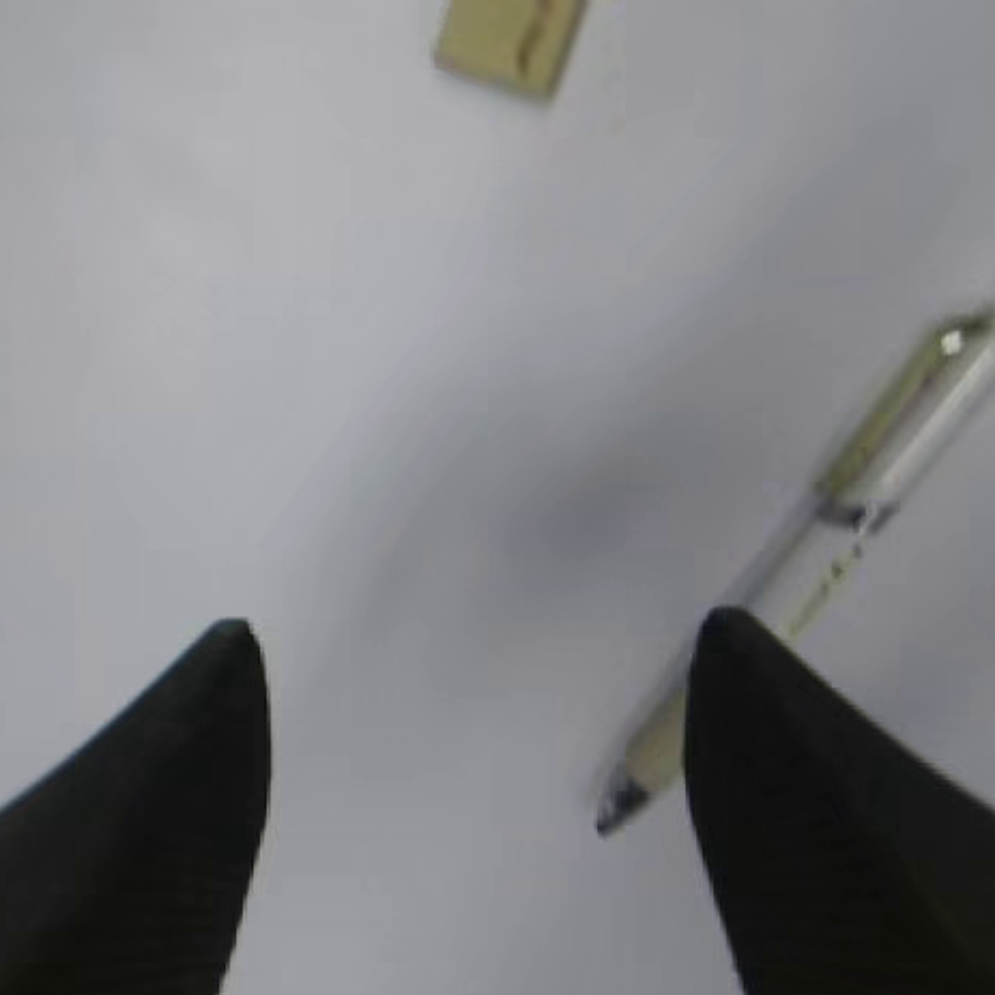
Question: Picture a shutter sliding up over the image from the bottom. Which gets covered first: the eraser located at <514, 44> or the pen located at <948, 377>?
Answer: the pen

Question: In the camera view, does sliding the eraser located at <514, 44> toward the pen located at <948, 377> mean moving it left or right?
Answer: right

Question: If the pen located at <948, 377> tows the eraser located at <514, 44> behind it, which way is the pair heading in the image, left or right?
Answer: right

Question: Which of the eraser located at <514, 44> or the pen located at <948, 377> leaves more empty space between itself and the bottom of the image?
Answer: the eraser

